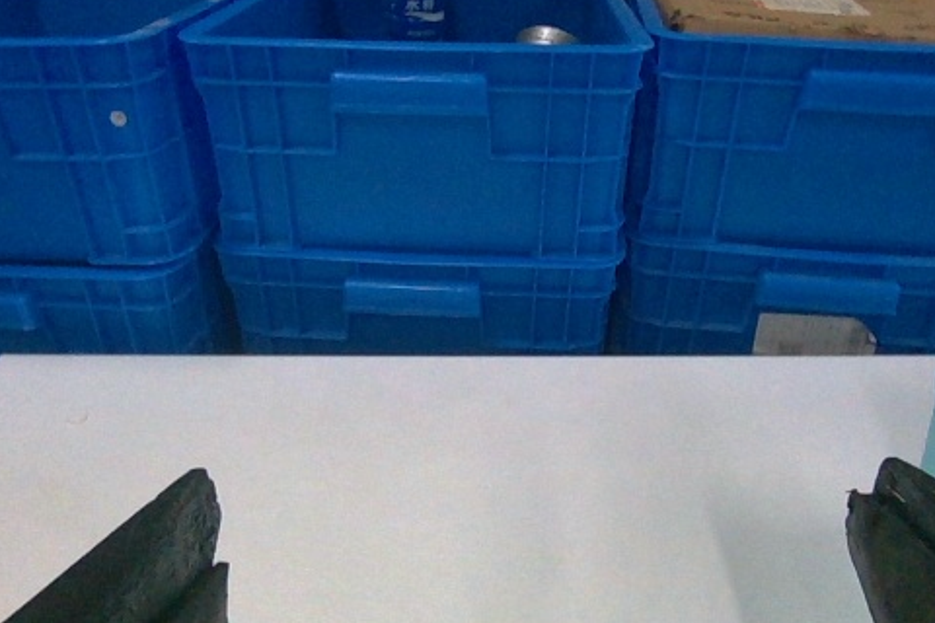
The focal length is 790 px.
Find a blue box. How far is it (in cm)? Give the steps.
Position in the image: (480, 141)
Opposite edges: (206, 102), (630, 109)
Size in pixels = √((630 − 206)² + (109 − 102)²) = 424 px
True size ≈ 29.2 cm
Depth = focal length × true size ÷ size in pixels = 790 × 29.2 ÷ 424 = 54.4 cm
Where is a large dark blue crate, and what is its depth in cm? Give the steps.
Position in the image: (856, 146)
Opposite edges: (817, 248), (857, 42)
Size in pixels = √((857 − 817)² + (248 − 42)²) = 210 px
True size ≈ 15.7 cm
Depth = focal length × true size ÷ size in pixels = 790 × 15.7 ÷ 210 = 59.1 cm
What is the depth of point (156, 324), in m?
0.58
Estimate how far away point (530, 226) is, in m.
0.58
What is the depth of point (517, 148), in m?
0.55
